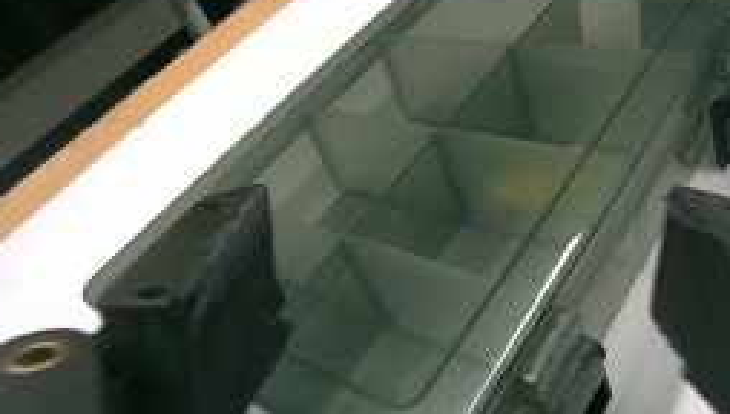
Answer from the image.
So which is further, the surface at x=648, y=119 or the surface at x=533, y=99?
surface at x=533, y=99
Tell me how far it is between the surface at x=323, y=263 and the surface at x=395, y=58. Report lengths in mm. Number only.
118
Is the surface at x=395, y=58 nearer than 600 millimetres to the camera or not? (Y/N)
Y
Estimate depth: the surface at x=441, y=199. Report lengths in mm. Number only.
204
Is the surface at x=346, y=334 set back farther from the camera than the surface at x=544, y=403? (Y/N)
Y
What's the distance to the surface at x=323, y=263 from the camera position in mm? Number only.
170
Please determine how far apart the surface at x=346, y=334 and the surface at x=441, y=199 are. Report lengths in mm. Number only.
55
